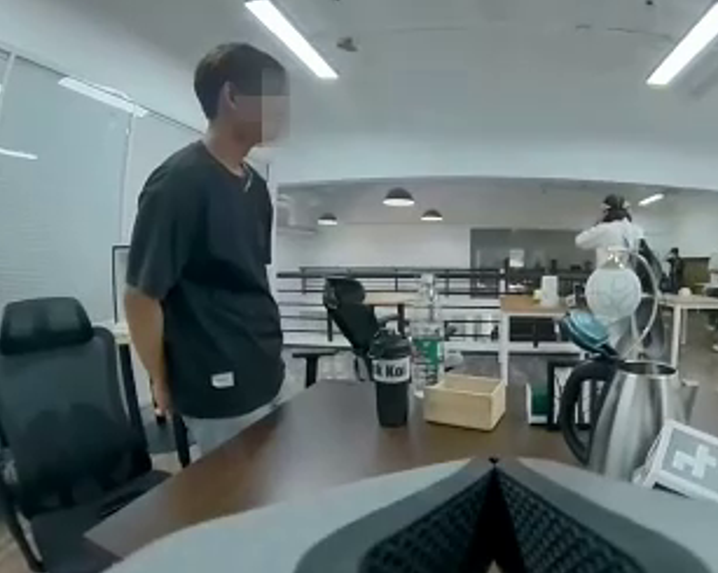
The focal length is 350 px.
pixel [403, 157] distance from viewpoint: 4.14 m
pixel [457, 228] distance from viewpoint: 5.36 m
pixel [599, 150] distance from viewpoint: 3.28 m
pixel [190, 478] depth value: 0.61 m
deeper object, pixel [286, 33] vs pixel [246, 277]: Pixel [286, 33]
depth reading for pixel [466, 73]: 3.78 m
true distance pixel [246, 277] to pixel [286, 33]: 2.50 m
